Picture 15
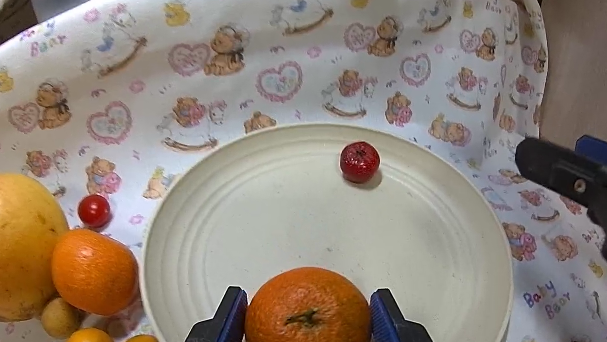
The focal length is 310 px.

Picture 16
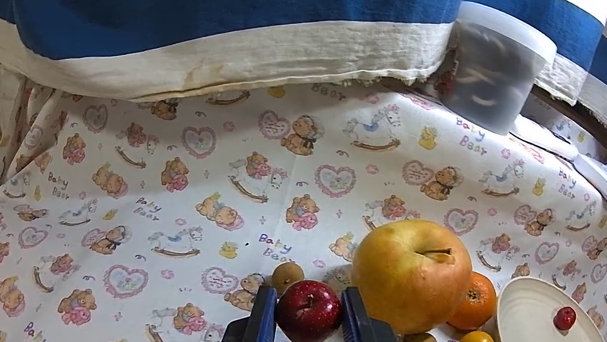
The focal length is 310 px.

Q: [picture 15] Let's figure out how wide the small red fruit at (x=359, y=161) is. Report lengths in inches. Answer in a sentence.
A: Width-wise, the small red fruit at (x=359, y=161) comes in at 1.1 inches.
